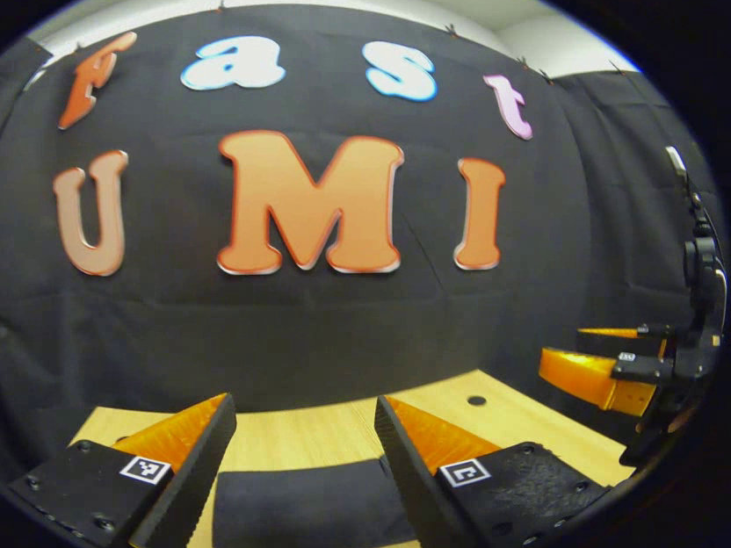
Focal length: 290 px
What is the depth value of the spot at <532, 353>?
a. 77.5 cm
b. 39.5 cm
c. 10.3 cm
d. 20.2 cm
a. 77.5 cm

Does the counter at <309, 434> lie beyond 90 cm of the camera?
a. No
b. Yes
a. No

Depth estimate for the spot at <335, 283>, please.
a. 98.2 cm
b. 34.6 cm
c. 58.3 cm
c. 58.3 cm

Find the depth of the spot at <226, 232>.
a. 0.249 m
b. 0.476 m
b. 0.476 m

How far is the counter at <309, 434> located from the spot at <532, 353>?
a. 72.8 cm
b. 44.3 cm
a. 72.8 cm

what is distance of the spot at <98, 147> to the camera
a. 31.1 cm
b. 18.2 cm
a. 31.1 cm

